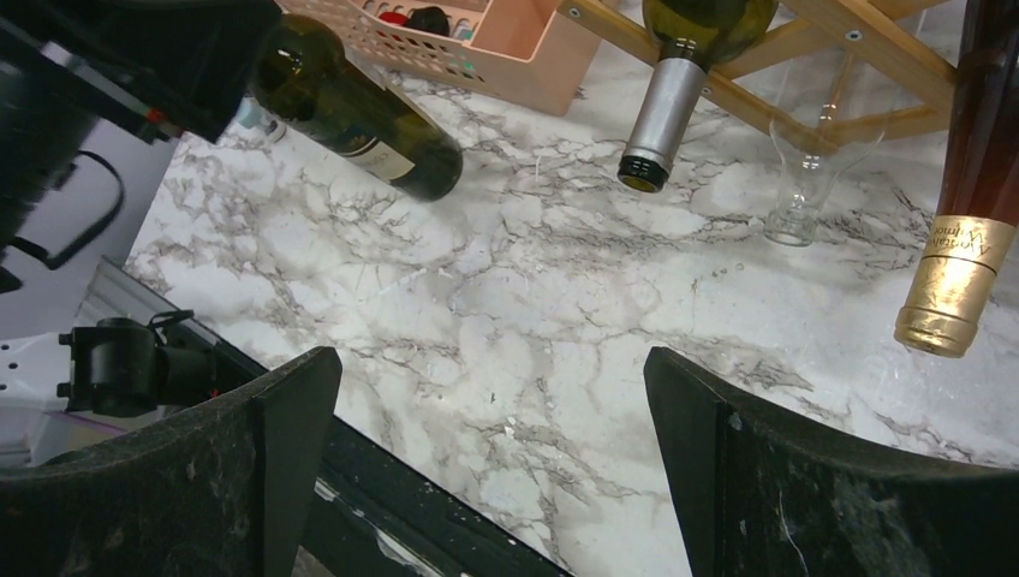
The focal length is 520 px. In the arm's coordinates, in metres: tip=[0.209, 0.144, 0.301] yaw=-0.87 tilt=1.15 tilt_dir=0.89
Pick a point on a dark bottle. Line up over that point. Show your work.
Dark bottle: at (978, 207)
Where the gripper would land: (651, 396)
Offset right in the picture ~ 0.173 m
Offset up in the picture ~ 0.074 m
Picture right, in the arm's axes = (cos(yaw), sin(yaw)) = (cos(-0.87), sin(-0.87)) = (0.645, -0.764)
Picture up, in the arm's axes = (-sin(yaw), cos(yaw)) = (0.764, 0.645)
Move = offset right * picture right + offset up * picture up = 0.173 * (0.645, -0.764) + 0.074 * (0.764, 0.645) = (0.168, -0.084) m
Goal = tip + move = (0.209, 0.144) + (0.168, -0.084) = (0.377, 0.060) m
Length of the move = sqrt(0.168**2 + (-0.084)**2) = 0.188 m
Lined up before moving (within 0.02 m)? 0.188 >= 0.02, so no
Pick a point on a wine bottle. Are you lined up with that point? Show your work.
Wine bottle: at (331, 99)
Where the gripper would land: (651, 396)
Offset right in the picture ~ -0.177 m
Offset up in the picture ~ 0.201 m
Picture right, in the arm's axes = (cos(yaw), sin(yaw)) = (cos(-0.87), sin(-0.87)) = (0.645, -0.764)
Picture up, in the arm's axes = (-sin(yaw), cos(yaw)) = (0.764, 0.645)
Move = offset right * picture right + offset up * picture up = -0.177 * (0.645, -0.764) + 0.201 * (0.764, 0.645) = (0.039, 0.265) m
Goal = tip + move = (0.209, 0.144) + (0.039, 0.265) = (0.248, 0.409) m
Length of the move = sqrt(0.039**2 + 0.265**2) = 0.268 m
Lined up (within 0.02 m)? 0.268 >= 0.02, so no
